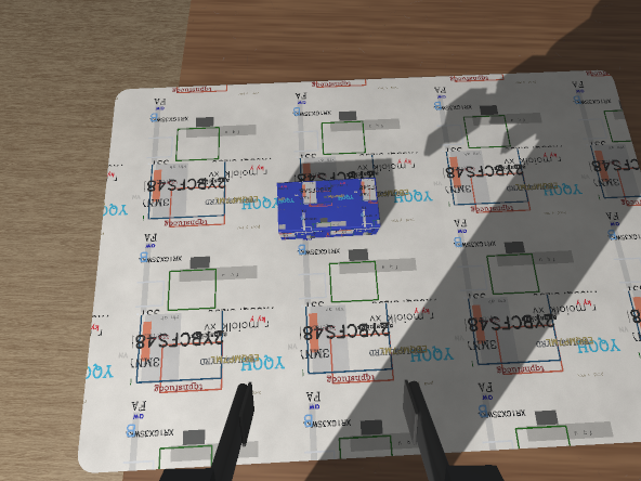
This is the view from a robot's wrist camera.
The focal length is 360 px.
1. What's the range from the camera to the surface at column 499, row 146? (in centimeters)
38.7 cm
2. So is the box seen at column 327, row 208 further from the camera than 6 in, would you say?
yep
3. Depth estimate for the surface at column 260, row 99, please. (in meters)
0.401 m
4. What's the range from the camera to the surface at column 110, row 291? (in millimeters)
346 mm
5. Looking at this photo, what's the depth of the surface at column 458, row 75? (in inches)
16.2 in
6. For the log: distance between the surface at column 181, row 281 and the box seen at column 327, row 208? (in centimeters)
15.9 cm
